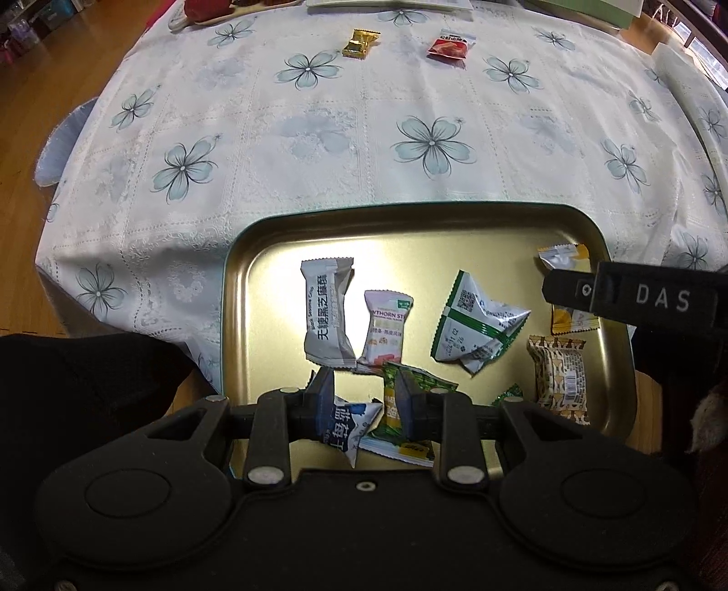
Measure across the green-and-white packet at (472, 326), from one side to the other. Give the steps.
Real size ≈ 5.2 cm
Opposite edges: (451, 361), (490, 299)
Apparent size = √((490 − 451)² + (361 − 299)²) = 73 px
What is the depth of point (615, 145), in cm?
30.6
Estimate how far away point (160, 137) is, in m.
0.307
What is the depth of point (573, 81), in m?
0.335
